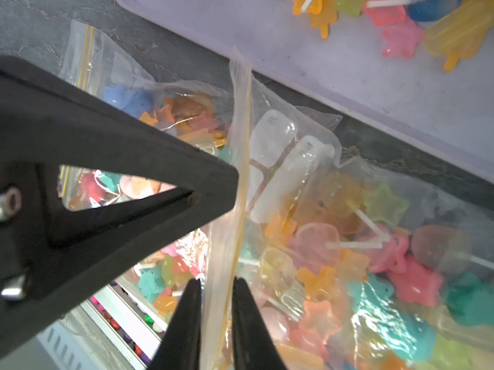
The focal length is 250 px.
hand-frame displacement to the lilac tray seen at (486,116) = 13.4 centimeters right / 4.8 centimeters up / 5.6 centimeters forward
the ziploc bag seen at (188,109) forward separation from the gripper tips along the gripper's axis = 10.9 centimeters
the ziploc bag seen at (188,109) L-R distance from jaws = 1.9 centimeters left
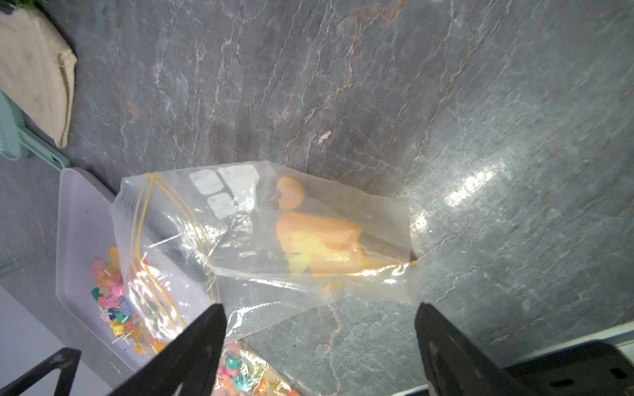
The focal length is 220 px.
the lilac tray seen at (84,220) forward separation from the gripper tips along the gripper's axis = 19.9 centimeters
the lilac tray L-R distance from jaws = 33.2 centimeters left
